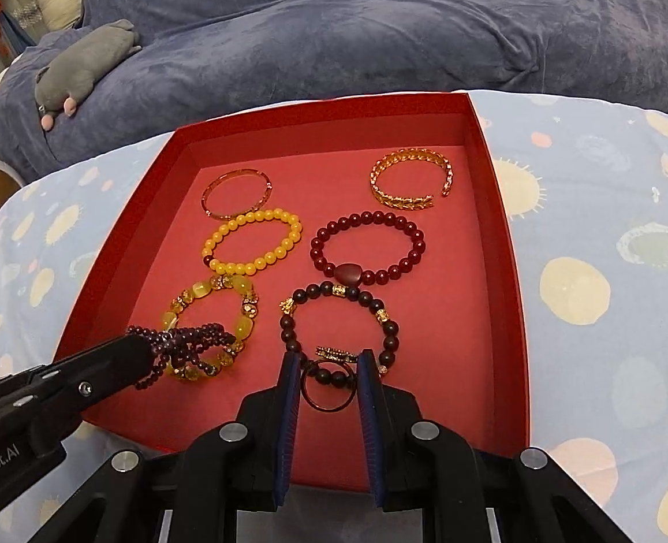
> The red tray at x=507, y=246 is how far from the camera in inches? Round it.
6
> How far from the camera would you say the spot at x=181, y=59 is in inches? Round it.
29
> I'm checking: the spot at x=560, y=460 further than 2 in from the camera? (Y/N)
Y
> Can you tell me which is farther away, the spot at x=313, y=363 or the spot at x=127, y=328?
spot at x=127, y=328
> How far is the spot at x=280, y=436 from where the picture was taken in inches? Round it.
3
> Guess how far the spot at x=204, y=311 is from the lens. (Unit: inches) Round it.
8
